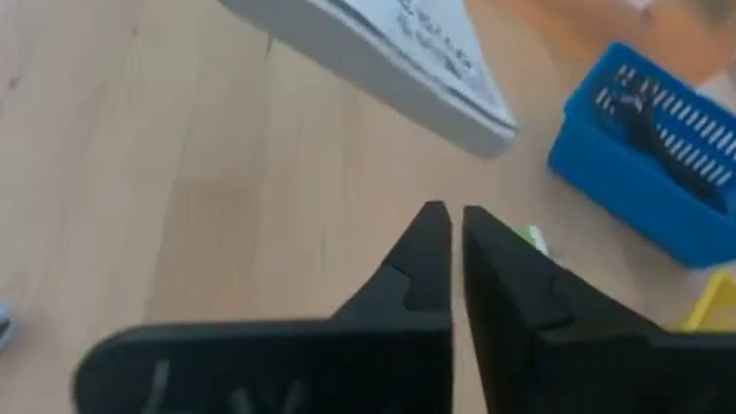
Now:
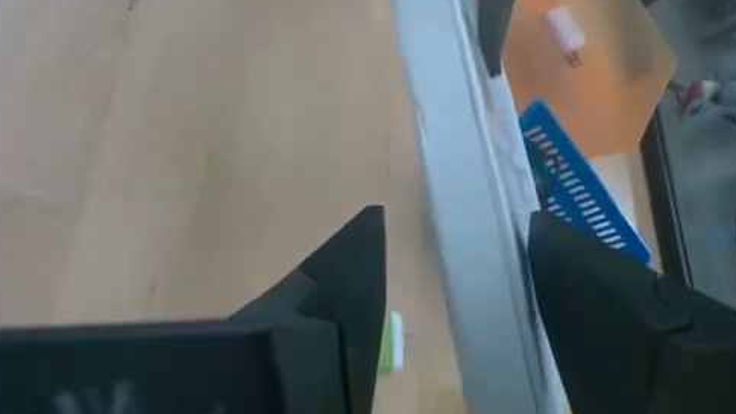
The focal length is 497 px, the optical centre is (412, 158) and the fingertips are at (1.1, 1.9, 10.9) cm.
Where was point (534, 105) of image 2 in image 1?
[613, 47]
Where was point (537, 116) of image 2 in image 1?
[619, 56]
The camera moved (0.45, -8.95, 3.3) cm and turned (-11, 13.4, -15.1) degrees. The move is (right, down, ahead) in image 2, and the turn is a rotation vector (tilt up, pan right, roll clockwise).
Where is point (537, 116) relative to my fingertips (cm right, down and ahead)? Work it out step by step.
In image 1: (619, 56)
Lens distortion: small
Without the rotation = (619, 56) rotated by (11, -13.4, 15.1) degrees = (531, 6)
Parallax in y = 6 - 116 = -110 px
Pixels from centre = 6 - 158 = -152 px
Depth = (focal length · move down - pixels from centre · move ahead) / parallax = (497 · (-8.95) - (-152) · 3.3) / (-110) = (-4448.15 - (-501.6)) / (-110) = -3946.55 / (-110) = 35.9 cm
Right of the camera = (x - centre x) · depth / focal length = (537 - 412) · 35.9 / 497 = 9.0 cm
Down from the camera = (y - centre y) · depth / focal length = (116 - 158) · 35.9 / 497 = -3.0 cm
Offset = (right, down, depth) - fingertips = (9.0, -3.0, 35.9) - (1.1, 1.9, 10.9) = (7.9, -4.9, 25.0) cm
Between the fingers? no
